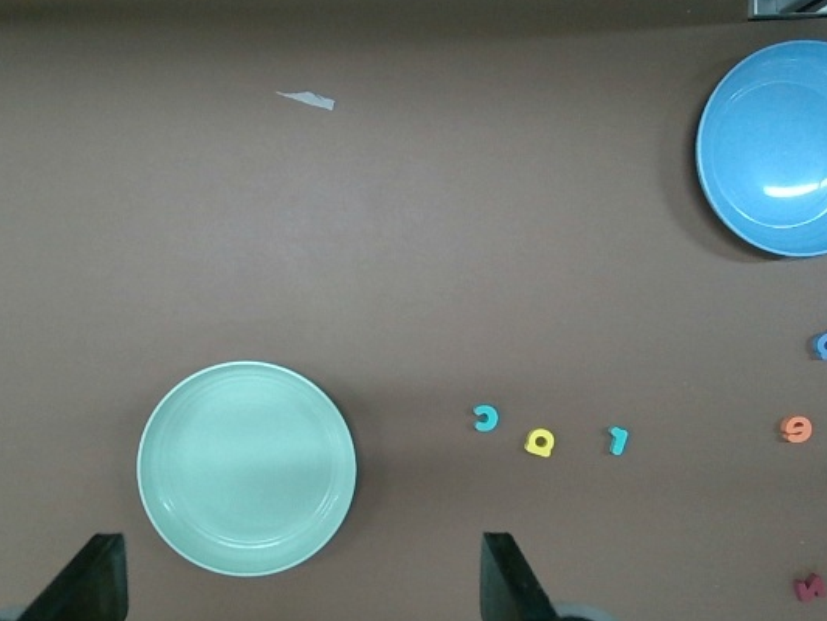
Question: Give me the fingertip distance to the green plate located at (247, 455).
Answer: 16.3 inches.

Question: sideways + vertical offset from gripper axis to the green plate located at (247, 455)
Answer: Left: 3.2 inches, down: 4.0 inches.

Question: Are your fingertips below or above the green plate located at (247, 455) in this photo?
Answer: Below.

